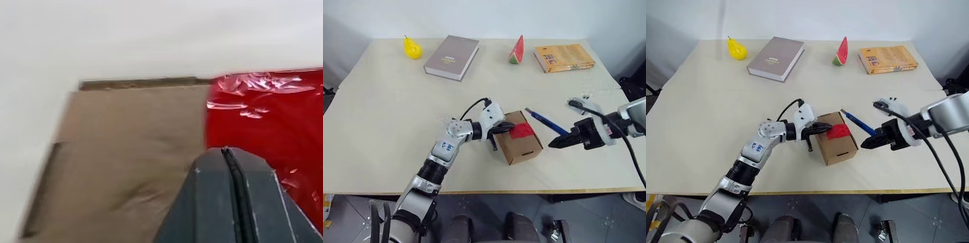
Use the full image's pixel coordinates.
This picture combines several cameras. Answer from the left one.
Depth reading at the red tape near (x=293, y=131), in mm? Roughly is fine. Spell it out. one hundred eighteen millimetres
Check which of the surface at (x=188, y=91) and the surface at (x=304, y=142) is farther from the camera. the surface at (x=188, y=91)
In this picture, how far from the camera is the surface at (x=243, y=225), in mm? Roughly is fine. Spell it out. sixty-one millimetres
What depth would a depth sensor at the camera report for the surface at (x=157, y=126), in mm? Roughly is fine. Spell it out. one hundred twenty-five millimetres
Measure how far the red tape near (x=293, y=131) and the surface at (x=132, y=182) are from each other. (Unit: mm) Roughly is fine. Spell it out. fifty-five millimetres
Does the camera see the surface at (x=235, y=130) from a shorter distance than the surface at (x=310, y=209)? Return a boolean. false
